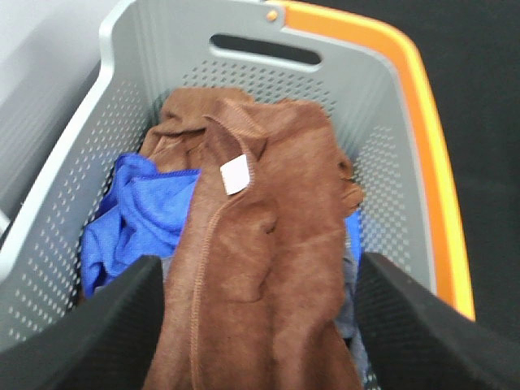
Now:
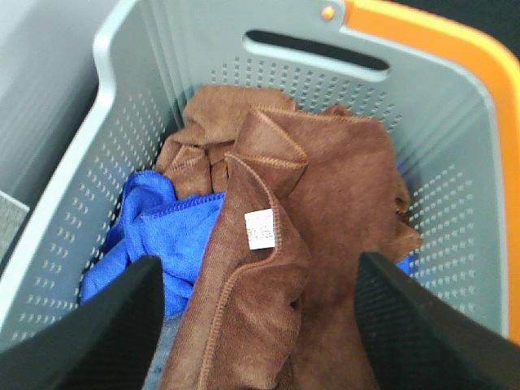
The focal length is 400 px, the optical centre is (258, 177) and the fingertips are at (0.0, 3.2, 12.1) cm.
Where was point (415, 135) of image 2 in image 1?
[348, 116]
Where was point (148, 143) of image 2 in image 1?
[132, 133]
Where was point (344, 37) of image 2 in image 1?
[284, 36]
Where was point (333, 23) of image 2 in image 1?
[276, 25]
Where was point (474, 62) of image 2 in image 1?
[378, 44]
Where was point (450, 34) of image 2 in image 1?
[359, 24]
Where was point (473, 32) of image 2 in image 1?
[374, 22]
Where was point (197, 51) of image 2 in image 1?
[172, 57]
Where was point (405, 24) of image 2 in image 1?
[327, 20]
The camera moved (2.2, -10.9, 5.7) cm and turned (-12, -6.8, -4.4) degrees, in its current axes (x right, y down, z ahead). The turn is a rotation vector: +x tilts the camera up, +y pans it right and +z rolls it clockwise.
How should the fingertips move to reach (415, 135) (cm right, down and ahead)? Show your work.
Same point in image 1: (348, 116)
Lens distortion: small
Without the rotation = (348, 116) rotated by (12, 6.8, 4.4) degrees = (415, 32)
Shift in y = 32 − 135 = -103 px
Pixels from centre = 32 − 177 = -145 px
Depth = (focal length × move down − pixels from centre × move ahead) ÷ shift = (400 × (-10.9) − (-145) × 5.7) ÷ (-103) = (-4360 − (-826.5)) ÷ (-103) = -3533.5 ÷ (-103) = 34.3 cm
Right of the camera ≈ 13.3 cm
Down from the camera ≈ -3.6 cm
Offset = (right, down, depth) − fingertips = (13.3, -3.6, 34.3) − (0.0, 3.2, 12.1) = (13.3, -6.8, 22.2) cm
Between the fingers? no
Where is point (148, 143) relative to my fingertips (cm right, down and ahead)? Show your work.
Same point in image 1: (132, 133)
Lens distortion: small
Without the rotation = (132, 133) rotated by (12, 6.8, 4.4) degrees = (185, 39)
Shift in y = 39 − 143 = -104 px
Pixels from centre = 39 − 177 = -138 px
Depth = (focal length × move down − pixels from centre × move ahead) ÷ shift = (400 × (-10.9) − (-138) × 5.7) ÷ (-104) = (-4360 − (-786.6)) ÷ (-104) = -3573.4 ÷ (-104) = 34.4 cm
Right of the camera = (x − centre x) × depth ÷ focal length = (148 − 258) × 34.4 ÷ 400 = -9.5 cm
Down from the camera = (y − centre y) × depth ÷ focal length = (143 − 177) × 34.4 ÷ 400 = -2.9 cm
Offset = (right, down, depth) − fingertips = (-9.5, -2.9, 34.4) − (0.0, 3.2, 12.1) = (-9.5, -6.1, 22.3) cm
Between the fingers? no
